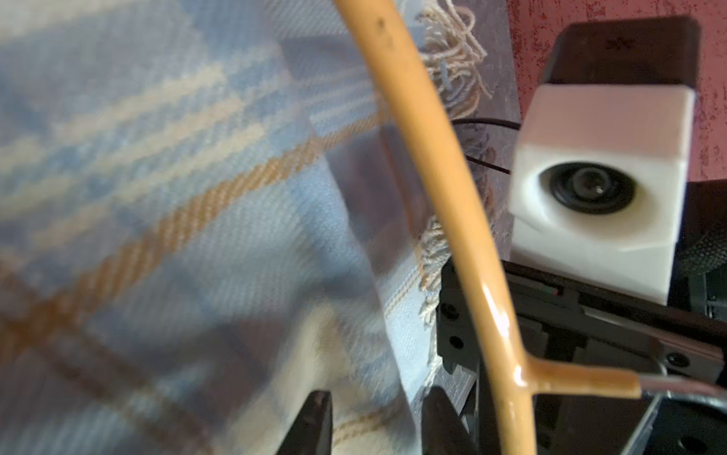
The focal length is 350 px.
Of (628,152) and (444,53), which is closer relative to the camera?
(628,152)

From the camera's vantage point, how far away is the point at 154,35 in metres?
0.065

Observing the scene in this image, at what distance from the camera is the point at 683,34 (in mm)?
71

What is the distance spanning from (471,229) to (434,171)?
12 millimetres

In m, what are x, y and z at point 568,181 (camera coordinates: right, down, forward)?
(0.049, -0.011, 0.082)

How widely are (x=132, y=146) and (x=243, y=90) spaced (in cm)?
2.5

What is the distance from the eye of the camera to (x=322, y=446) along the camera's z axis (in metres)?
0.083

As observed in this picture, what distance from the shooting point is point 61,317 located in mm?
72

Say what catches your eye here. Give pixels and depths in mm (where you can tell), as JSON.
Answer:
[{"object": "hanger", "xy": [421, 122]}, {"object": "scarf", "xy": [96, 165], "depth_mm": 65}]

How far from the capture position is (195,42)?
7.0 cm

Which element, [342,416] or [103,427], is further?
[342,416]

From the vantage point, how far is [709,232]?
0.480 feet

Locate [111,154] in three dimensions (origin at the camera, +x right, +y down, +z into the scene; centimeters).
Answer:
(-4.6, -1.3, 6.6)

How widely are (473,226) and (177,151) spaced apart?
61 millimetres

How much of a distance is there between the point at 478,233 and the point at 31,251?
80 mm

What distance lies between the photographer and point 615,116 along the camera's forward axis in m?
0.069

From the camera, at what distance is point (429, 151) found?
5.9 centimetres
